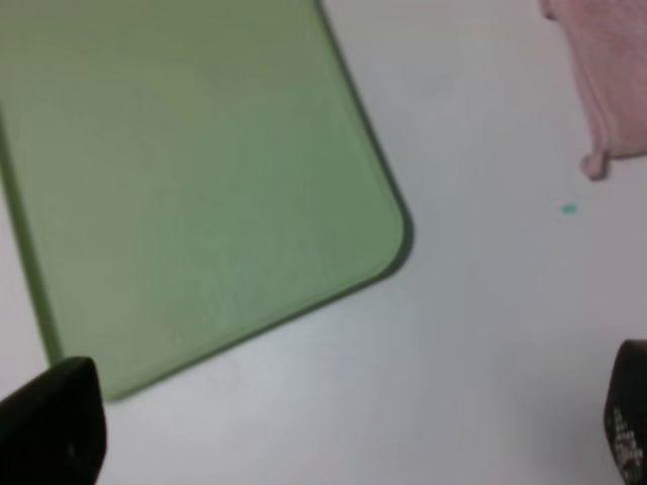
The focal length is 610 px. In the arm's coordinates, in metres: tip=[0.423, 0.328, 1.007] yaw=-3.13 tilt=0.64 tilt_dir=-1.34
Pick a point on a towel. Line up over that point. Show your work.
Towel: pixel (605, 30)
Where the gripper would land: (403, 385)
Gap right in the picture ≈ 0.134 m
Gap up in the picture ≈ 0.216 m
Picture right, in the arm's axes = (cos(yaw), sin(yaw)) = (cos(-3.13), sin(-3.13)) = (-1.000, -0.012)
Picture up, in the arm's axes = (-sin(yaw), cos(yaw)) = (0.012, -1.000)
Move = gap right * picture right + gap up * picture up = 0.134 * (-1.000, -0.012) + 0.216 * (0.012, -1.000) = (-0.131, -0.218) m
New position = tip + move = (0.423, 0.328) + (-0.131, -0.218) = (0.292, 0.110) m
Distance to move = sqrt((-0.131)^2 + (-0.218)^2) = 0.254 m
Lined up before moving (within 0.02 m)? 0.254 >= 0.02, so no
